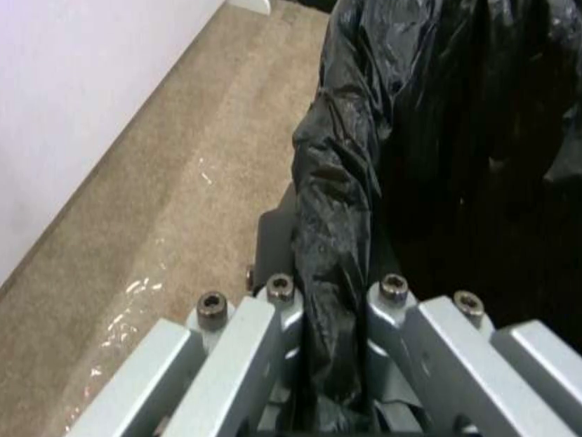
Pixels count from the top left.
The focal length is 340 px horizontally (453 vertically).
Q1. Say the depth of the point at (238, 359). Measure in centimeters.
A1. about 7 centimeters

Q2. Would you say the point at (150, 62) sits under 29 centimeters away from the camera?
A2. no

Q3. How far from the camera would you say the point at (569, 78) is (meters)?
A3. about 0.17 meters

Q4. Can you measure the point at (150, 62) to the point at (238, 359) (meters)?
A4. about 0.75 meters

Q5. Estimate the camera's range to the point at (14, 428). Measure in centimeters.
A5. about 41 centimeters

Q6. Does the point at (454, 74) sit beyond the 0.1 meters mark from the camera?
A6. yes

